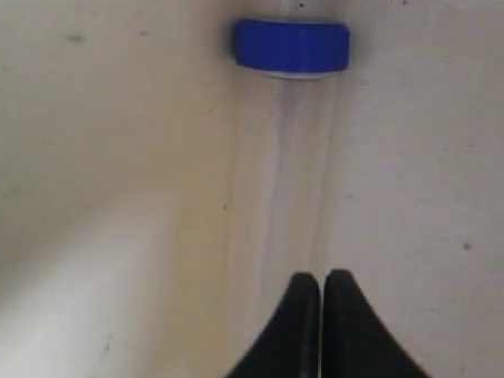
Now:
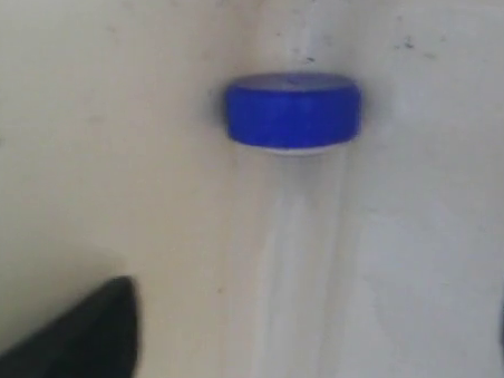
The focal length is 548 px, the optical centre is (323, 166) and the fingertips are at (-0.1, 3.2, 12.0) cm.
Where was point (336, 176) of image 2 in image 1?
[328, 101]
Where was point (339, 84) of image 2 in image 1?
[330, 23]
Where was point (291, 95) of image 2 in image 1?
[295, 26]
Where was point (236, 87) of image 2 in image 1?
[246, 19]
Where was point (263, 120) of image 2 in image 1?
[271, 47]
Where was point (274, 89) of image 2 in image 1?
[280, 22]
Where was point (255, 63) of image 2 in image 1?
[255, 5]
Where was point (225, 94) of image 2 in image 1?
[234, 28]
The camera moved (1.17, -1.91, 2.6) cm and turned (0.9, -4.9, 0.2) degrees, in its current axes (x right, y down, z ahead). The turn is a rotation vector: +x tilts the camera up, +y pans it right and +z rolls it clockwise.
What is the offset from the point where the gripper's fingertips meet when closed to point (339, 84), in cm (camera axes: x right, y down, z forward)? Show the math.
Same point in image 1: (330, 23)
Lens distortion: small
Corrected for the turn = (330, 23) rotated by (-0.9, 4.9, -0.2) degrees = (376, 31)
Disparity in y = 31 - 84 = -53 px
Pixels from centre = 31 - 166 = -135 px
Depth = (focal length * move down - pixels from centre * move ahead) / disparity = (548 * (-1.91) - (-135) * 2.6) / (-53) = (-1046.68 - (-351)) / (-53) = -695.68 / (-53) = 13.1 cm
Right of the camera = (x - centre x) * depth / focal length = (339 - 323) * 13.1 / 548 = 0.4 cm
Down from the camera = (y - centre y) * depth / focal length = (84 - 166) * 13.1 / 548 = -2.0 cm
From the fingertips = (right, down, depth) - fingertips = (0.4, -2.0, 13.1) - (-0.1, 3.2, 12.0) = (0.5, -5.2, 1.1) cm
Would closing now pinch that exact spot? no
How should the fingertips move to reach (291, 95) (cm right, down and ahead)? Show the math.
Same point in image 1: (295, 26)
Lens distortion: small
Corrected for the turn = (295, 26) rotated by (-0.9, 4.9, -0.2) degrees = (341, 35)
Disparity in y = 35 - 95 = -60 px
Pixels from centre = 35 - 166 = -131 px
Depth = (focal length * move down - pixels from centre * move ahead) / disparity = (548 * (-1.91) - (-131) * 2.6) / (-60) = (-1046.68 - (-340.6)) / (-60) = -706.08 / (-60) = 11.8 cm
Right of the camera = (x - centre x) * depth / focal length = (291 - 323) * 11.8 / 548 = -0.7 cm
Down from the camera = (y - centre y) * depth / focal length = (95 - 166) * 11.8 / 548 = -1.5 cm
From the fingertips = (right, down, depth) - fingertips = (-0.7, -1.5, 11.8) - (-0.1, 3.2, 12.0) = (-0.6, -4.7, -0.2) cm
Would closing now pinch that exact spot? no
